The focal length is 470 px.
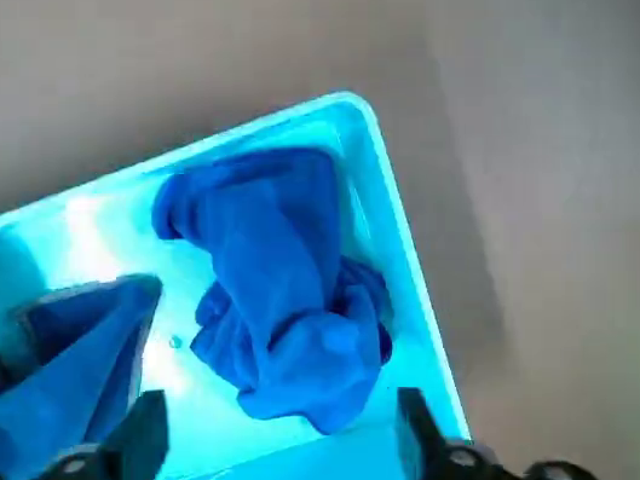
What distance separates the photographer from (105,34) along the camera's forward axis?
272mm

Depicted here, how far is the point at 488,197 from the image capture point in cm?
31.3

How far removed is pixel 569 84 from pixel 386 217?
6.64 inches

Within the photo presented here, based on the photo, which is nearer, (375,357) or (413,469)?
(413,469)

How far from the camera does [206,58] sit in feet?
0.918

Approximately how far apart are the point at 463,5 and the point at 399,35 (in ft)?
0.139

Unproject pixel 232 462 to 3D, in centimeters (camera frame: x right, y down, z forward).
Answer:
(-6.3, 16.1, 33.8)

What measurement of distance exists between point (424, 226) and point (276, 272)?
12.0 cm

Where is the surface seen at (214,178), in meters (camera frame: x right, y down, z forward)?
(-0.061, -0.035, 0.268)

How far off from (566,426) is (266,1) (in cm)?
37.0

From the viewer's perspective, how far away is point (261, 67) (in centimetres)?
28.3

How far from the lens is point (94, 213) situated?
0.970ft

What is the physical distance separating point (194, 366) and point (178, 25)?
221 mm

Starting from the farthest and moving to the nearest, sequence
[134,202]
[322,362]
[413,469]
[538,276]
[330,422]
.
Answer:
[538,276]
[134,202]
[330,422]
[322,362]
[413,469]

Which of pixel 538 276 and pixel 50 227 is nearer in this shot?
pixel 50 227

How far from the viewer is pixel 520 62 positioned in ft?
0.959

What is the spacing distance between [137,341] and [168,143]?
131 millimetres

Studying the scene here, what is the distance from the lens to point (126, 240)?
30.2cm

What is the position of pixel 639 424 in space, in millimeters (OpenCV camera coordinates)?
(247, 143, 365)

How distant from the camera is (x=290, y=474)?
0.316 metres

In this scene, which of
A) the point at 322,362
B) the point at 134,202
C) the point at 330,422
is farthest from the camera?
the point at 134,202

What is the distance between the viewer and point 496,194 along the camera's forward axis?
0.313 meters

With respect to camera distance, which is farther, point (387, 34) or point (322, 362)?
point (387, 34)
